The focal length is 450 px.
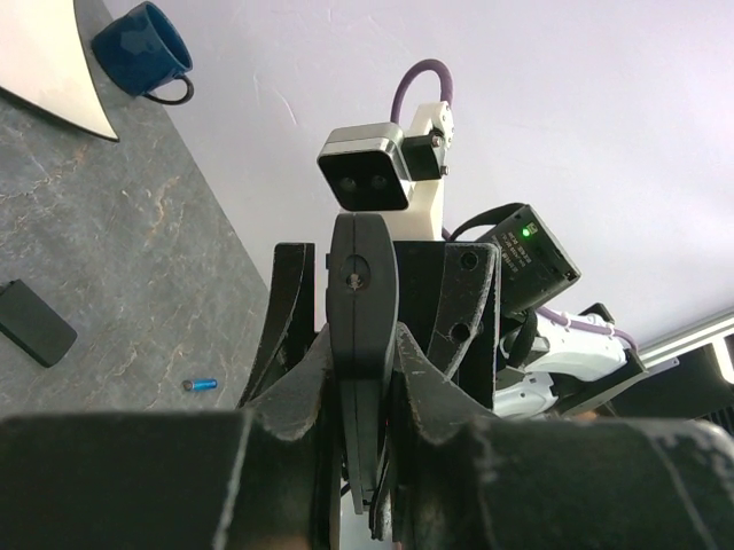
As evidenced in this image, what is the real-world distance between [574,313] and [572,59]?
16.70 inches

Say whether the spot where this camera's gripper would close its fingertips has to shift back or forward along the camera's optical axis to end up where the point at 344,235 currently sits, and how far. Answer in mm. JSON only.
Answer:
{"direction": "back", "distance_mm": 58}

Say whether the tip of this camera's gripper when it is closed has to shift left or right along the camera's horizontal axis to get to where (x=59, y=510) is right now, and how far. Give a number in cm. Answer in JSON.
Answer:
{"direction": "left", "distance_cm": 1.9}

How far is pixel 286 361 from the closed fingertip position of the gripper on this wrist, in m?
0.081

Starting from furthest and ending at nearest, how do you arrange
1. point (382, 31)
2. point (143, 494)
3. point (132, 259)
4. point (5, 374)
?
1. point (382, 31)
2. point (132, 259)
3. point (5, 374)
4. point (143, 494)

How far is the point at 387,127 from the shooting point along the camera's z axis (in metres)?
0.223

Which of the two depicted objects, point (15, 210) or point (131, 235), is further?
point (131, 235)

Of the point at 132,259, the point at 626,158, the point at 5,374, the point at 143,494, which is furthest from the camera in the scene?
the point at 626,158

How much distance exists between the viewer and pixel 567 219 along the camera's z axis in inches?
29.97

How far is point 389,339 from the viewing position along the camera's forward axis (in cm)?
8.6

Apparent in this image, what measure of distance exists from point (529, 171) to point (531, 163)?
13 mm

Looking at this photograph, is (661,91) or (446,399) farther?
(661,91)

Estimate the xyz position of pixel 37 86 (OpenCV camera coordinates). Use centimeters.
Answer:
(-30.5, -17.2, 40.3)

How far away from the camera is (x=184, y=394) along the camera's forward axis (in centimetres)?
42.7

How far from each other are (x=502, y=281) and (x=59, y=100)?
437mm

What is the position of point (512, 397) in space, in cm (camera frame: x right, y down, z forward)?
(15.5, 13.6, 50.5)

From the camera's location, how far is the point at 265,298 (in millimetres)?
723

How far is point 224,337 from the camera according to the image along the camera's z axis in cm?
54.5

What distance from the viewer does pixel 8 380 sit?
27.6 centimetres

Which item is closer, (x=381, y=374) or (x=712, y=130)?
(x=381, y=374)

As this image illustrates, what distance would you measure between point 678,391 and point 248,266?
882 mm

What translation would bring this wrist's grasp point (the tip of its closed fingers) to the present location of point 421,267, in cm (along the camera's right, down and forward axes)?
(2.5, -2.4, 6.9)

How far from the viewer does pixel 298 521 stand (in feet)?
0.205

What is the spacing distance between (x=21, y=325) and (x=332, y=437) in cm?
30.3

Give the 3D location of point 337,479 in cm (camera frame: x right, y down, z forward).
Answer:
(-0.8, 4.7, 10.4)

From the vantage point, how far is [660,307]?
0.802m

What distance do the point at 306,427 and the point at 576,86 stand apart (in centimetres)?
78.3
